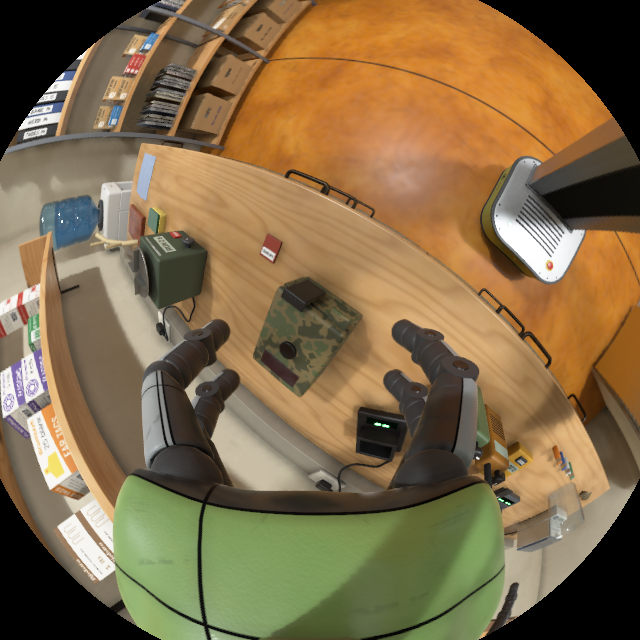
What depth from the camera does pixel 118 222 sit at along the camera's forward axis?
0.690 metres

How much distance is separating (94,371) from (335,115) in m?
1.643

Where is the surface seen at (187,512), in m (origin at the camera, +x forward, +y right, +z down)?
(0.019, -0.021, 0.030)

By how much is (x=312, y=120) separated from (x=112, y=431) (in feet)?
5.624

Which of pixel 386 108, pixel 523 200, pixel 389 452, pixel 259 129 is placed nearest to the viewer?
pixel 389 452

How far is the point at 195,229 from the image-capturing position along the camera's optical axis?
439 millimetres

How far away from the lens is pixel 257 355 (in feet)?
1.124

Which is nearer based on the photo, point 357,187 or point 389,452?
point 389,452

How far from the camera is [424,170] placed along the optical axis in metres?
0.808

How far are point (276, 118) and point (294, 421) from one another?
173.7 cm

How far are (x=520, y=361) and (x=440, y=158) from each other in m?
1.058

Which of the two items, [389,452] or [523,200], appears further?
[523,200]

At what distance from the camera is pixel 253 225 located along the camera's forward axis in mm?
357

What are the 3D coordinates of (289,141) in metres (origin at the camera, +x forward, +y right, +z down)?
(1.042, -0.196, -1.149)

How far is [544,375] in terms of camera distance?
200 mm

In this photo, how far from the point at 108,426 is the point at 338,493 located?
26.71 inches

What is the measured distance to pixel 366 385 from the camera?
363mm

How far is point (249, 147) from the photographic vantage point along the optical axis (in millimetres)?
1169

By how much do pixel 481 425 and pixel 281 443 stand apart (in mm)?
470

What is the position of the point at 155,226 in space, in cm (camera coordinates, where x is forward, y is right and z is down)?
(48.3, -50.7, -28.8)

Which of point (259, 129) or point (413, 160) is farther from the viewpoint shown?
point (259, 129)

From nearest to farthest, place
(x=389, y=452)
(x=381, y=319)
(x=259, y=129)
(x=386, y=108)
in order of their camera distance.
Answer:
(x=381, y=319) < (x=389, y=452) < (x=386, y=108) < (x=259, y=129)

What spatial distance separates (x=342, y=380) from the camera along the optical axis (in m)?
0.384
